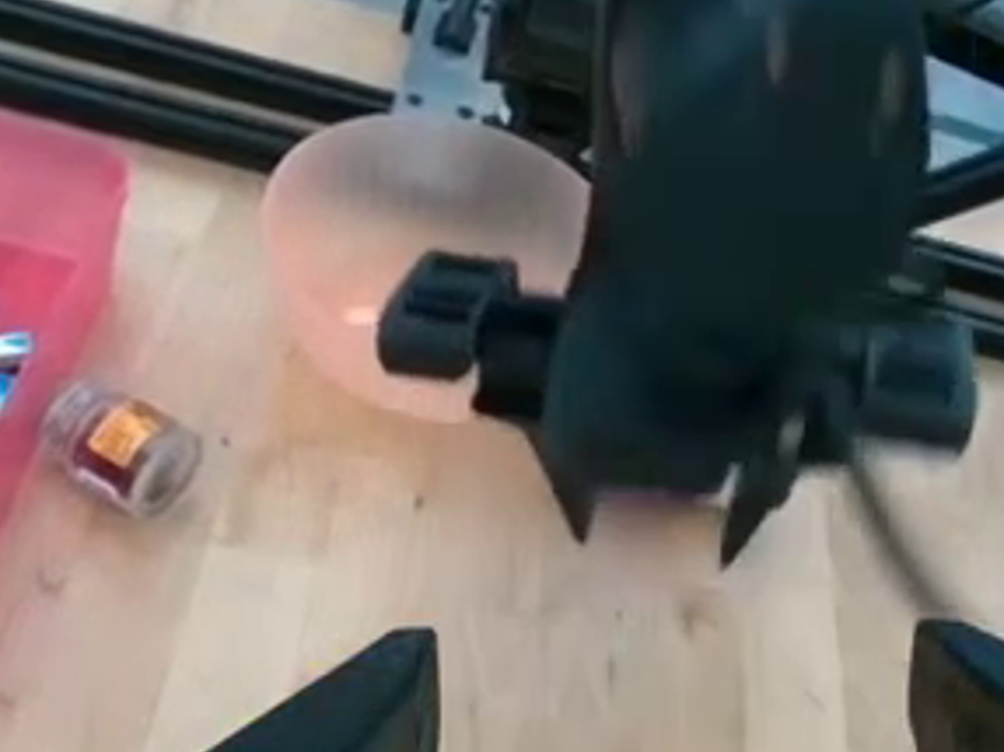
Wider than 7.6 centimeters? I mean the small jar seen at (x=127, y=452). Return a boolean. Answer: False
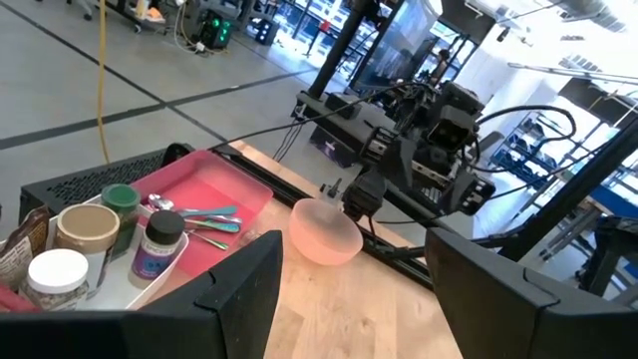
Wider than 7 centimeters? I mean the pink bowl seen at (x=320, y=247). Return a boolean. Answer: True
